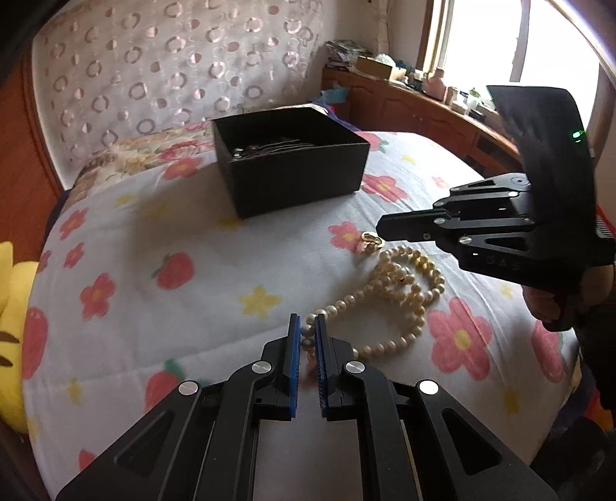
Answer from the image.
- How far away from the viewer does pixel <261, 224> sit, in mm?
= 197
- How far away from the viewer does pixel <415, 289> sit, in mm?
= 157
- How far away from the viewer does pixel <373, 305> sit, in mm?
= 157
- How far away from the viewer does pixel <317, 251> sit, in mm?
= 183
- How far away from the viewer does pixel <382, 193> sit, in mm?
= 242
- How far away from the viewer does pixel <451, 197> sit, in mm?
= 156
